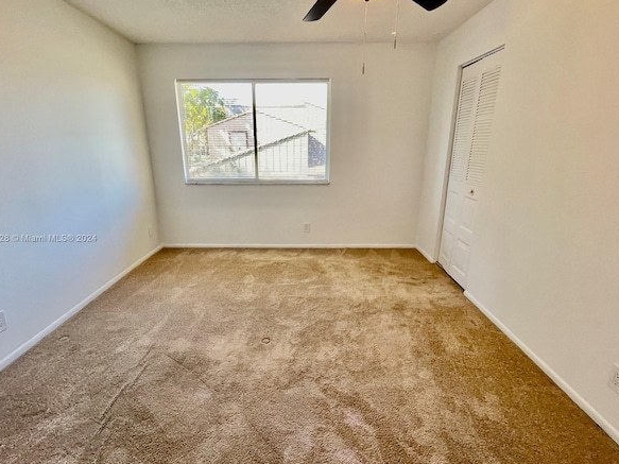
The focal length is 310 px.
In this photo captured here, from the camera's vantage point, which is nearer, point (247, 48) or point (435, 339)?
point (435, 339)

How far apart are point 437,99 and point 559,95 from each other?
181 centimetres

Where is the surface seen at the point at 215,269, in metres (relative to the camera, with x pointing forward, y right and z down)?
(3.38, -1.05, 0.42)

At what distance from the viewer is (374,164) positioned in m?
3.84

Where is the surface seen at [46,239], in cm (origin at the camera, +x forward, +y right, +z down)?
(218, -191, 6)

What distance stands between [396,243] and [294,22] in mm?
2742

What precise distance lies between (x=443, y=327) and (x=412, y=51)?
2995 mm

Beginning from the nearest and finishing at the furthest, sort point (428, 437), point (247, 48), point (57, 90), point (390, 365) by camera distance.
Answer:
point (428, 437)
point (390, 365)
point (57, 90)
point (247, 48)

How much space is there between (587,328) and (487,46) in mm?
2209

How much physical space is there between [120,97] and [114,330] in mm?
2353

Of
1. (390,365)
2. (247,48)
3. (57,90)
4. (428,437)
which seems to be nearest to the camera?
(428,437)

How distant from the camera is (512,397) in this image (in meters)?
1.69

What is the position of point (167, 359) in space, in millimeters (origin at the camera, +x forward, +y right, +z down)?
(1941, -920, 823)

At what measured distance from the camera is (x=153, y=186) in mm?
3825

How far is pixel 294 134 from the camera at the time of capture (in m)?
3.77

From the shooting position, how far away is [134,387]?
1.70 m

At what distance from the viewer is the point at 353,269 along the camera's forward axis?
3.42 meters

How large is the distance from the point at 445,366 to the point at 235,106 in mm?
3380

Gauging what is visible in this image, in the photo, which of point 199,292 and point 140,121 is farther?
point 140,121

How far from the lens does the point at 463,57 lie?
9.74 ft

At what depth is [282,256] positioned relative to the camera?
12.4ft

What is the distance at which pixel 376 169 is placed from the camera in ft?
12.7

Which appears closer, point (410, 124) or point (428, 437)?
point (428, 437)
